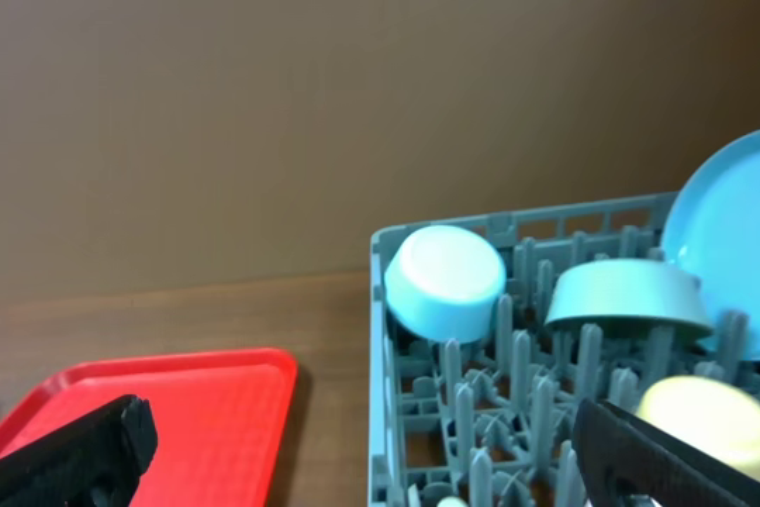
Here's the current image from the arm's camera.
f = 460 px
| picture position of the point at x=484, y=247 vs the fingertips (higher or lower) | higher |
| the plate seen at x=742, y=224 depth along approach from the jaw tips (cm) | 30 |
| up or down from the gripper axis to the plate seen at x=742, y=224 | down |
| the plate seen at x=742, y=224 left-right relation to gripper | right |
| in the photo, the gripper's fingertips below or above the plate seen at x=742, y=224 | below |
